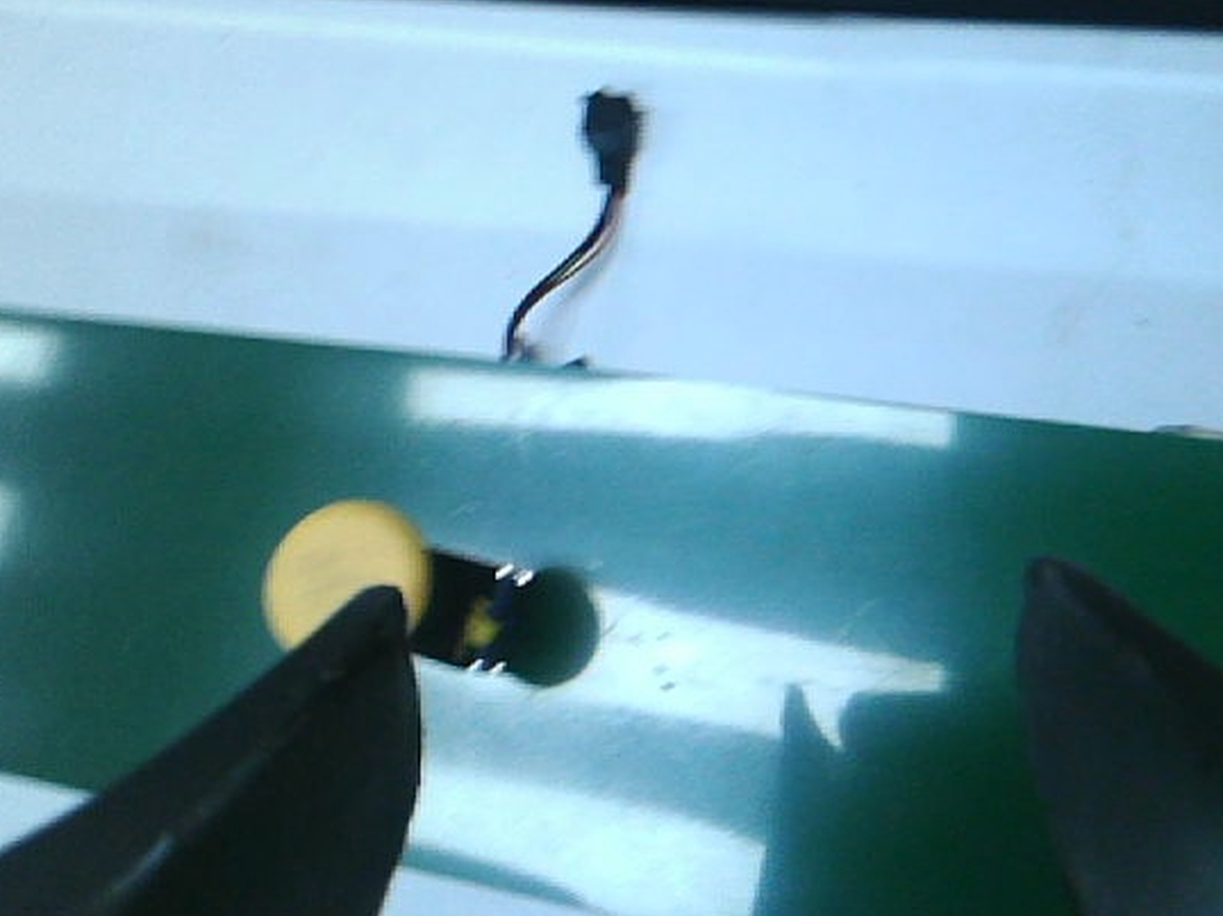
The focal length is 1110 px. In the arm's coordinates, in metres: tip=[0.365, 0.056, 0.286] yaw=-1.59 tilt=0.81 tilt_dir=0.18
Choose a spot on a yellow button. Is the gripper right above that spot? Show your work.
Yellow button: at (344, 548)
Spot straight below the gripper: (873, 773)
Error right in the image ≈ -0.110 m
Error up in the image ≈ 0.049 m
Image right, in the arm's axes = (cos(yaw), sin(yaw)) = (cos(-1.59), sin(-1.59)) = (-0.019, -1.000)
Image up, in the arm's axes = (-sin(yaw), cos(yaw)) = (1.000, -0.019)
Move = error right · image right + error up · image up = -0.110 · (-0.019, -1.000) + 0.049 · (1.000, -0.019) = (0.051, 0.109) m
New position = tip + move = (0.365, 0.056) + (0.051, 0.109) = (0.416, 0.165) m
Distance to move = √(0.051² + 0.109²) = 0.120 m
Lined up (within 0.02 m)? 0.120 ≥ 0.02, so no
